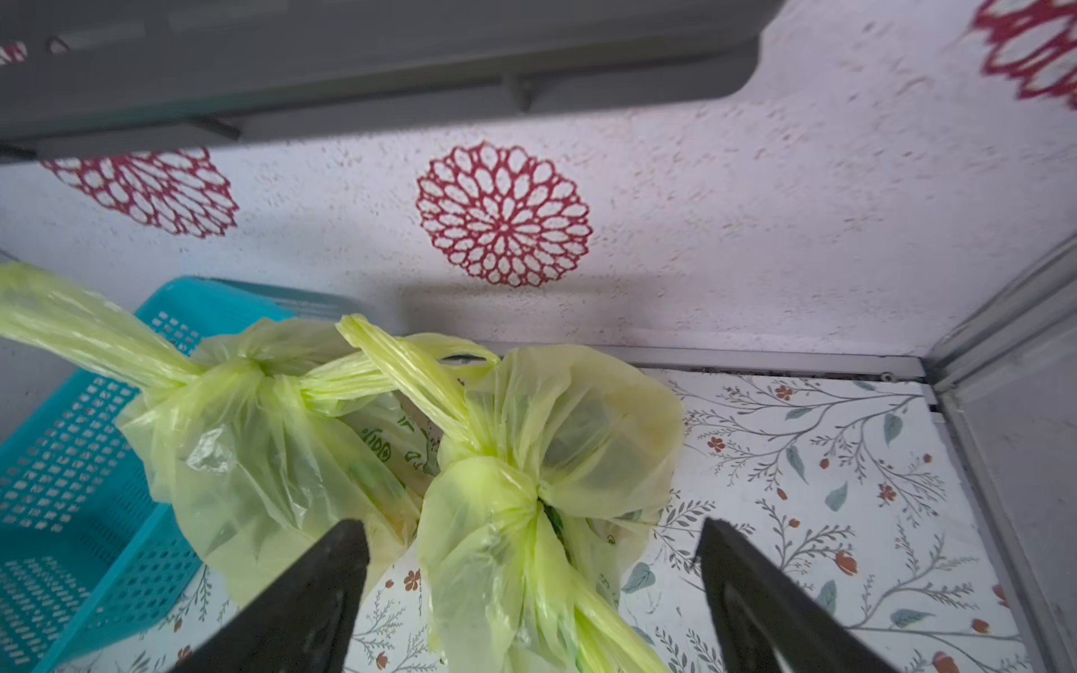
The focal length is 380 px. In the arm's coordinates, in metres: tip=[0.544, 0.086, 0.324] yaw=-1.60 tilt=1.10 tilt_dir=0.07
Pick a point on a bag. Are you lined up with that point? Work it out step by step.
Bag: pixel (547, 496)
Spot straight below the gripper: (571, 579)
Gap right in the image ≈ -0.011 m
Gap up in the image ≈ 0.033 m
Image right, in the arm's axes = (cos(yaw), sin(yaw)) = (cos(-1.60), sin(-1.60)) = (-0.029, -1.000)
Image up, in the arm's axes = (-sin(yaw), cos(yaw)) = (1.000, -0.029)
Move = gap right × image right + gap up × image up = -0.011 × (-0.029, -1.000) + 0.033 × (1.000, -0.029) = (0.033, 0.010) m
Goal = tip + move = (0.544, 0.086) + (0.033, 0.010) = (0.577, 0.096) m
Length of the move = √(0.033² + 0.010²) = 0.034 m
Lined up (within 0.02 m)? 0.034 ≥ 0.02, so no
